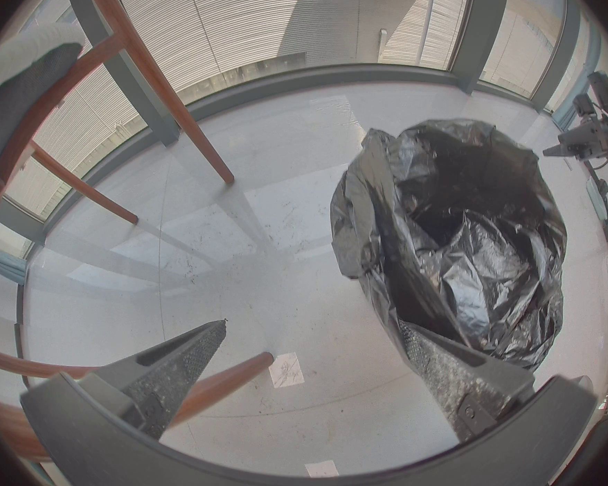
The estimated depth of point 203,190 from the camera is 42.3 centimeters.
The distance from the camera to point 190,337 is 7.0 centimeters.
The scene depth at point 285,154 is 43.7 centimeters.
Point 423,132 is at a depth of 12.5 centimeters.
